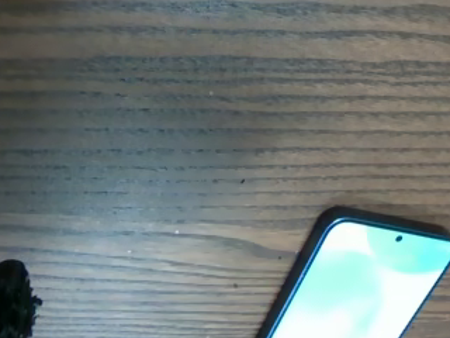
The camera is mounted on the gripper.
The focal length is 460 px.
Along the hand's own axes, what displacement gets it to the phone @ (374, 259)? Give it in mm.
right by 54 mm, down by 71 mm and forward by 86 mm
